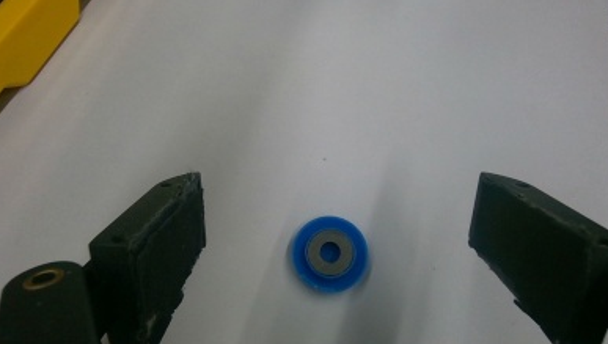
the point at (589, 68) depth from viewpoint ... 6.9 in
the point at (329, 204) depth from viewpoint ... 5.8 in
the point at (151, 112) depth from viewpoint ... 6.7 in
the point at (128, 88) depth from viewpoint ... 7.0 in
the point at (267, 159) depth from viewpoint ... 6.2 in
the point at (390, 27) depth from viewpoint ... 7.5 in
